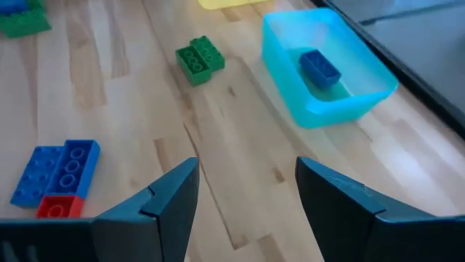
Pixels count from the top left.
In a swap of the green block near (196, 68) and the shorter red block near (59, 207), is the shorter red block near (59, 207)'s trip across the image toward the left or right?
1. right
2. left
1.
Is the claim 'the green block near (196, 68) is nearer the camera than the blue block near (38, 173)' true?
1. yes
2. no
2.
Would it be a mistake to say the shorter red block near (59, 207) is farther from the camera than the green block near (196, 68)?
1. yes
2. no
1.
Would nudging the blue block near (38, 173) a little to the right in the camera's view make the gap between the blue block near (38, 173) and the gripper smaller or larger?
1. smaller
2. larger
1.
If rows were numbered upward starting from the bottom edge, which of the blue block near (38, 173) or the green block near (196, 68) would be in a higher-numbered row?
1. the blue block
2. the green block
2.
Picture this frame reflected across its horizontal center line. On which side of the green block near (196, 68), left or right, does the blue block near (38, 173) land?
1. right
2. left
2.
